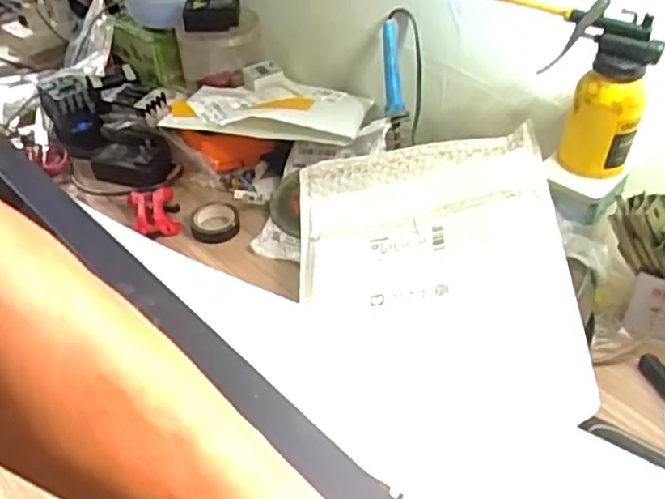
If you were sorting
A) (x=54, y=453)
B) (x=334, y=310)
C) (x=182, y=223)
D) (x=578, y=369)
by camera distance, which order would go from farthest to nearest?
(x=182, y=223)
(x=334, y=310)
(x=578, y=369)
(x=54, y=453)

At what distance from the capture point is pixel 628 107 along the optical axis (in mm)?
528

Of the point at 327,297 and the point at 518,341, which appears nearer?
the point at 518,341

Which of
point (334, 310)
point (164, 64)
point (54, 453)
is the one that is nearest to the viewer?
point (54, 453)

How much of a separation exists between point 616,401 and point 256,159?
470 millimetres

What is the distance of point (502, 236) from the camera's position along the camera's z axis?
52.6cm

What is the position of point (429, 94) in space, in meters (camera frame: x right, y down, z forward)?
(0.113, -0.181, 0.736)

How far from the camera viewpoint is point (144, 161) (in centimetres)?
75.6

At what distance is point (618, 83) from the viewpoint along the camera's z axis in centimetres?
52.5

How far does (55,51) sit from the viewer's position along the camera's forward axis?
3.306 feet

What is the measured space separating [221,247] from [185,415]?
0.45m

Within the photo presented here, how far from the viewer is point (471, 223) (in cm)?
54.7

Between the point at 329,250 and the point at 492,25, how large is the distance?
0.39 metres

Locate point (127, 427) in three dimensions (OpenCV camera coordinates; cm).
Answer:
(-7.6, 6.6, 23.3)

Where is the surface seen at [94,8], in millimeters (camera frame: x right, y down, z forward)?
(-335, -338, 884)

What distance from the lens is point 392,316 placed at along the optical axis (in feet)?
1.72

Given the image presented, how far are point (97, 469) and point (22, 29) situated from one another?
3.273 ft

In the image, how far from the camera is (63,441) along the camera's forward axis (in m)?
0.23

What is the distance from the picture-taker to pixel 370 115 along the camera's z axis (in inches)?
29.87

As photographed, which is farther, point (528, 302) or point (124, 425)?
point (528, 302)

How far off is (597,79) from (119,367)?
45.9 cm

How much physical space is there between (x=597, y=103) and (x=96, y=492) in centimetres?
47.8

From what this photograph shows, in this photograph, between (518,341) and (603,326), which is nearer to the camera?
(518,341)
